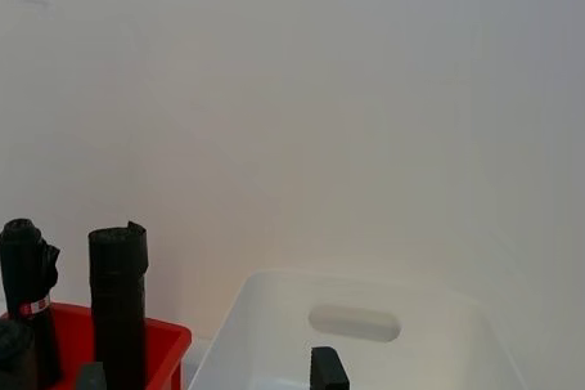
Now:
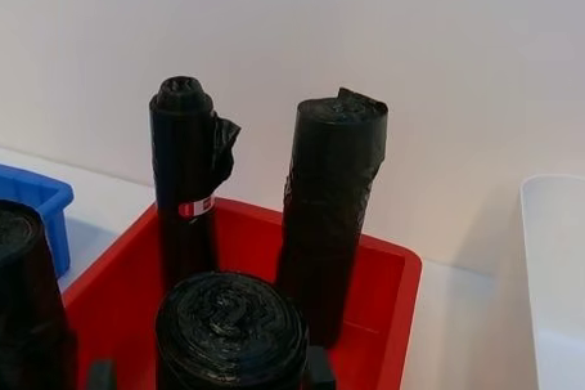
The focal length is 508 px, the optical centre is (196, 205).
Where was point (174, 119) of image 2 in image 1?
[13, 246]
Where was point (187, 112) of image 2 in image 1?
[22, 241]
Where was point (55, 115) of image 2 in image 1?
out of view
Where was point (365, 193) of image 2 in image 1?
[137, 287]
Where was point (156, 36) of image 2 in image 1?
[20, 190]
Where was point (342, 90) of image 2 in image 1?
[130, 223]
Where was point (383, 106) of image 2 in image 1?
[143, 230]
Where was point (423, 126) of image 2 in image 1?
[204, 244]
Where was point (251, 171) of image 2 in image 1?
hidden
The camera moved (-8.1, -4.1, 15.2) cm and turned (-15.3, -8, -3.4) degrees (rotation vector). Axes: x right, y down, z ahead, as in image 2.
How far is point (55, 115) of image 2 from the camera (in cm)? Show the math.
In image 1: out of view, so can't triangulate
Depth ≈ 51.6 cm
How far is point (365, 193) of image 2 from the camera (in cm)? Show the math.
In image 1: (137, 287)
Lens distortion: small
With the camera's turn undone = (137, 287) rotated by (15.3, 8, 3.4) degrees = (208, 149)
Shift in x = 208 − 365 = -157 px
Pixels from centre = 208 − 196 = 12 px
Depth = (focal length × move right − pixels from centre × move ahead) / shift = (508 × (-8.1) − 12 × 15.2) / (-157) = (-4114.8 − 182.4) / (-157) = -4297.2 / (-157) = 27.4 cm
